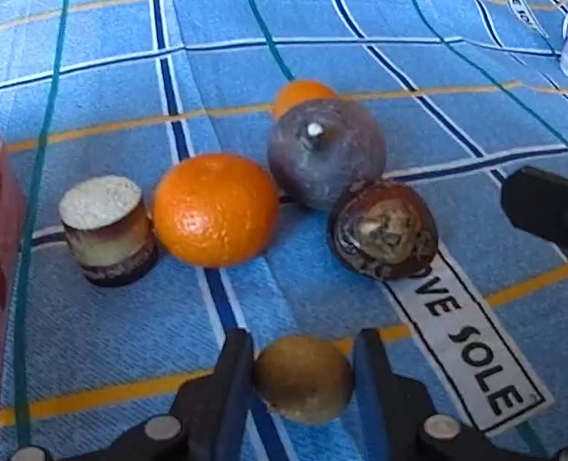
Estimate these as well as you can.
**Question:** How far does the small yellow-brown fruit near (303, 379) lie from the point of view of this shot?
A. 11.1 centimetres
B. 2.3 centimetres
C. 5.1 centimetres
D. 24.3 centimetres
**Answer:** A. 11.1 centimetres

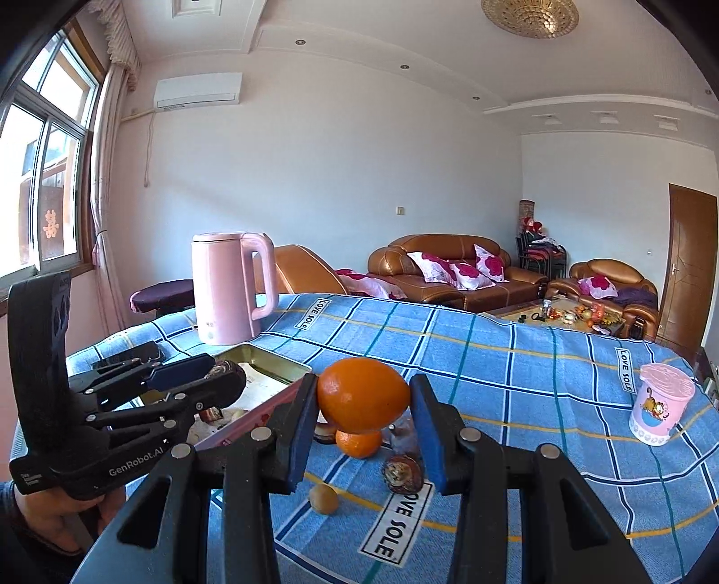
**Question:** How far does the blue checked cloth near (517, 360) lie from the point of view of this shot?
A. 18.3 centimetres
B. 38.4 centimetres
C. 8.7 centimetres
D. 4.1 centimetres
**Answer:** B. 38.4 centimetres

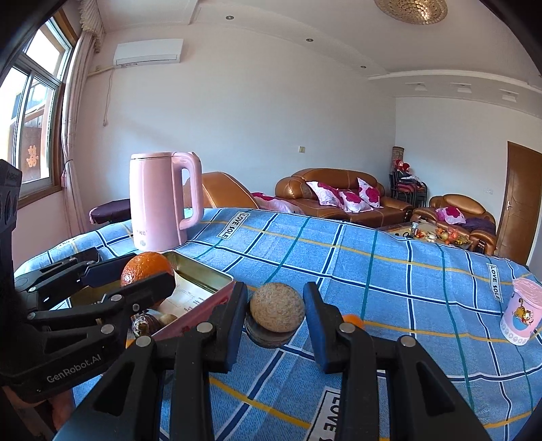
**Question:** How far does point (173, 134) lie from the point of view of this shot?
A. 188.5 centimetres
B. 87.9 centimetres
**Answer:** A. 188.5 centimetres

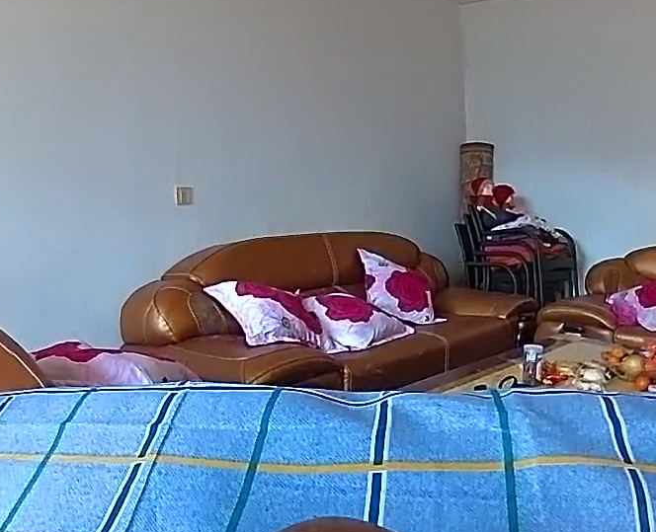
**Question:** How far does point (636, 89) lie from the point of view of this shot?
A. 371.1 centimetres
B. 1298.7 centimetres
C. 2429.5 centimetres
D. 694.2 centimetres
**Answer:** A. 371.1 centimetres

